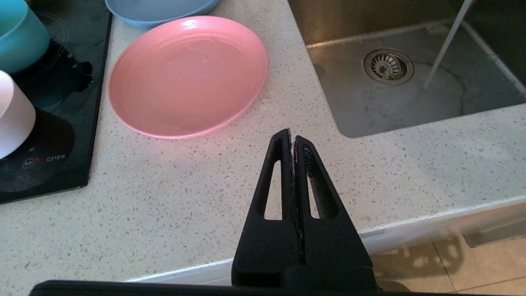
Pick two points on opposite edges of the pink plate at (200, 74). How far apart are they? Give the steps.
True size ~ 19.9 cm
Opposite edges: (108, 95), (268, 60)
Size in the image = sqrt((268 - 108)**2 + (95 - 60)**2) = 164 px
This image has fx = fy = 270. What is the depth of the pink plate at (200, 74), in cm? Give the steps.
Distance = focal length * true size / size in the image = 270 * 19.9 / 164 = 32.8 cm
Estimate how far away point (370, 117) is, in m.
0.572
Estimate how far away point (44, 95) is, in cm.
36.6
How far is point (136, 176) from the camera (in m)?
0.294
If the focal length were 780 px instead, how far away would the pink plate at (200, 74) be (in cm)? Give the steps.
Distance = focal length * true size / size in the image = 780 * 19.9 / 164 = 94.6 cm
